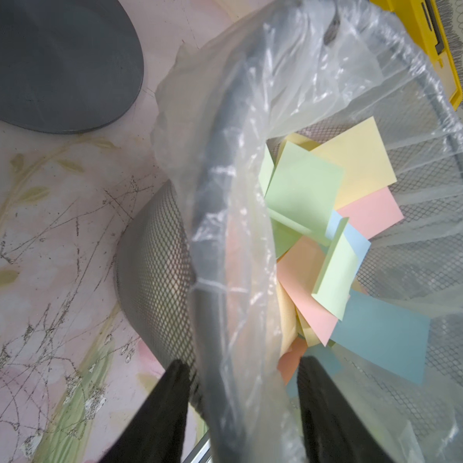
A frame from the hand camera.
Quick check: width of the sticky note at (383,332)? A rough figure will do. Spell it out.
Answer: Four centimetres
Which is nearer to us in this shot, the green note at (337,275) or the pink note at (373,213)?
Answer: The green note
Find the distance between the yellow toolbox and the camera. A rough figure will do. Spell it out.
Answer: Forty-seven centimetres
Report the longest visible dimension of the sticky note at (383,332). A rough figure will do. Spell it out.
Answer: Seven centimetres
